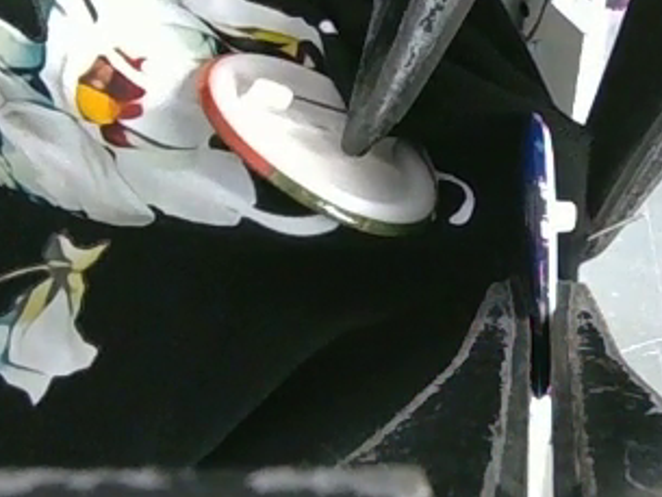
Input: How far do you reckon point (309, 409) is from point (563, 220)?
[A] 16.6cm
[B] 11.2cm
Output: B
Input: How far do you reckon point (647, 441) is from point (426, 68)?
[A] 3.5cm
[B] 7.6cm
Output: B
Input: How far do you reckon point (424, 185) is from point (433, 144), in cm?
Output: 1.3cm
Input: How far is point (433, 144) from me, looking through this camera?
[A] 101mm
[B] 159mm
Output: B
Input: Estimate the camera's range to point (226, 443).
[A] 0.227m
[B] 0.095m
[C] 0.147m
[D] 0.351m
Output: A
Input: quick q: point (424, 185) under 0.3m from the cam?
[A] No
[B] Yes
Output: B
